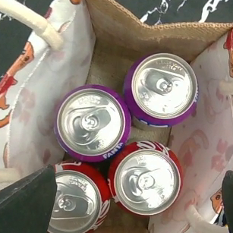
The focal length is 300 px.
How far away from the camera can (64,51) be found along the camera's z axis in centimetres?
25.6

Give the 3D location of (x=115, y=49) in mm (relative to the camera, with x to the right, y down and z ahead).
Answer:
(0, -75, 343)

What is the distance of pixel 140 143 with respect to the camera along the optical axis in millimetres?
248

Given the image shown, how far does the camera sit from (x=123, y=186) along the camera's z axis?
235 millimetres

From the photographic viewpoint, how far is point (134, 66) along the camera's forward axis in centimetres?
24.7

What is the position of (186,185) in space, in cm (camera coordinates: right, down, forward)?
(6.6, 6.4, 27.0)

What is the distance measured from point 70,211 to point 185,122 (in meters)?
0.159

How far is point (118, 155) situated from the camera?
248mm

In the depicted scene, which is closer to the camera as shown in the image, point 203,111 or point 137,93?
point 137,93

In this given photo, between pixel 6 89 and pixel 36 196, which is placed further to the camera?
pixel 6 89

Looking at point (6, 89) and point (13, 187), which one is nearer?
point (13, 187)

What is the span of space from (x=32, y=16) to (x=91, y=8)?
0.061 m

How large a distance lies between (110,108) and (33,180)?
4.87 inches

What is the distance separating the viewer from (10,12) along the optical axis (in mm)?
179

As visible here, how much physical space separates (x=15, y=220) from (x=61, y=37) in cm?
15.7

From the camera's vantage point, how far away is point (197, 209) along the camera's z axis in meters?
0.222

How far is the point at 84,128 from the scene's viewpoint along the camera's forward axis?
238mm
